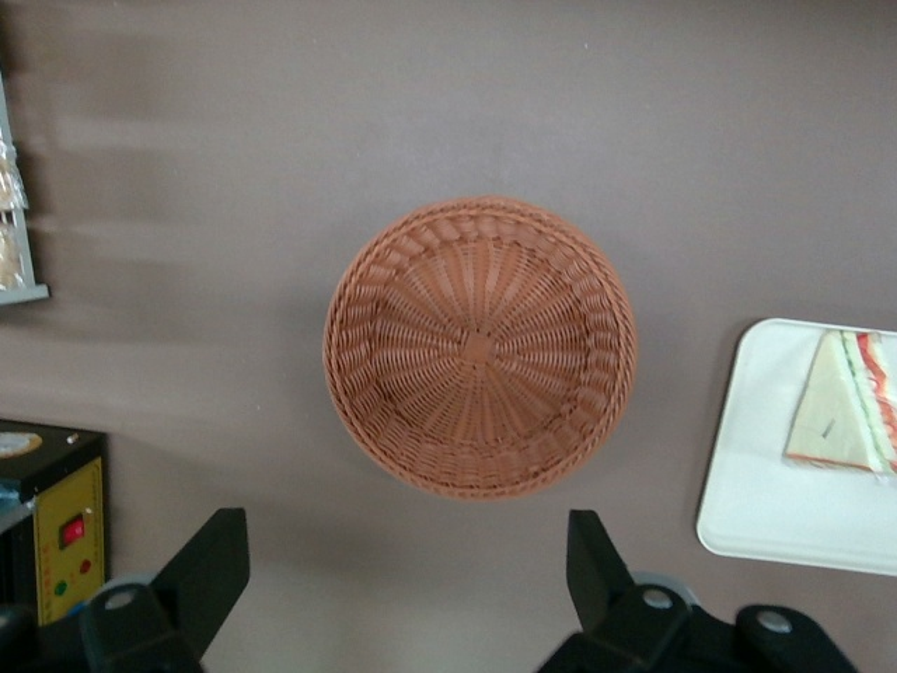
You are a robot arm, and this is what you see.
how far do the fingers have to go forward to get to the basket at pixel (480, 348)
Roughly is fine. around 15 inches
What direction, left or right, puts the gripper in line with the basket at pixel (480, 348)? right
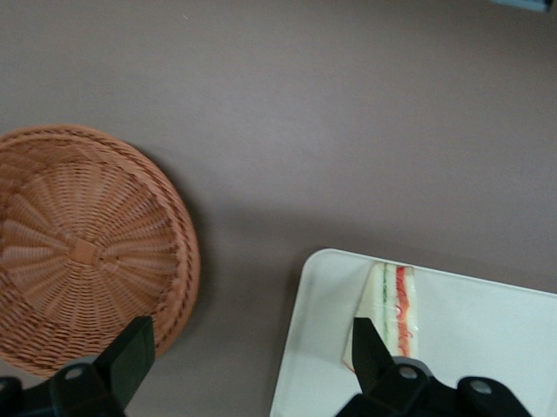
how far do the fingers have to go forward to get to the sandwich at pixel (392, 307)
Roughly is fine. around 8 inches
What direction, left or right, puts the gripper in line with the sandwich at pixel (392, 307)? right
